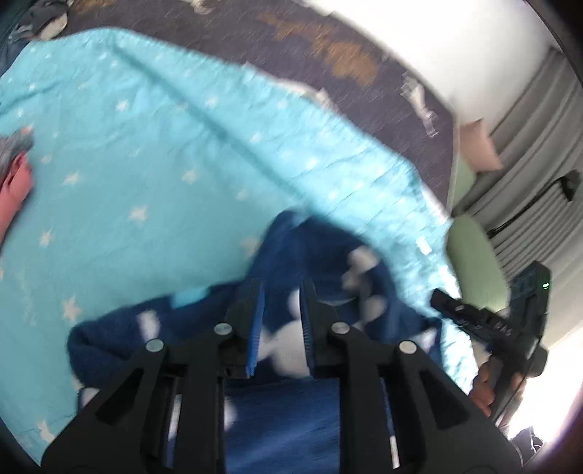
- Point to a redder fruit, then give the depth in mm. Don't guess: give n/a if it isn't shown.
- n/a
- Find the star-printed sheet. Give the pixel, then the depth in mm. Don't guess: give n/a if it isn't shown.
- (128, 146), 264mm
- How far away from the viewer does the spot at (191, 150) sit?
- about 328mm
